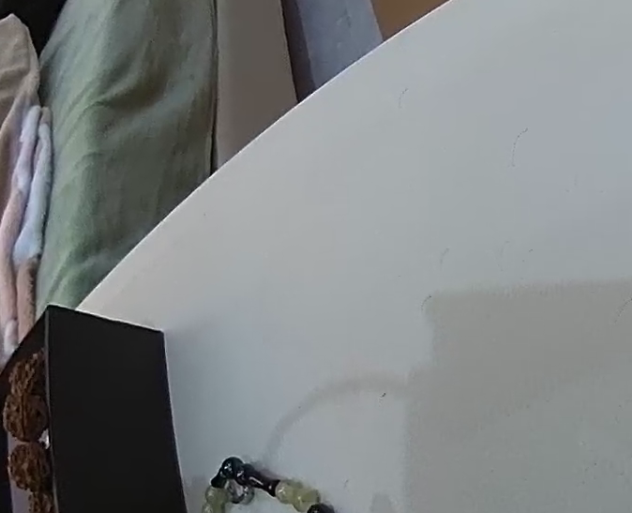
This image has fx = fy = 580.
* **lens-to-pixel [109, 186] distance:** 46.7 cm
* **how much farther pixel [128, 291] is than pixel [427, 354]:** 13.4 cm
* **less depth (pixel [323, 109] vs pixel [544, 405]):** pixel [544, 405]
